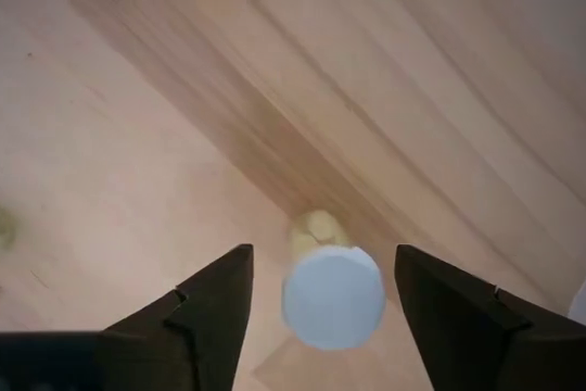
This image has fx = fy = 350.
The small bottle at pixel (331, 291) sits 0.9 in from the gripper's fingertips.
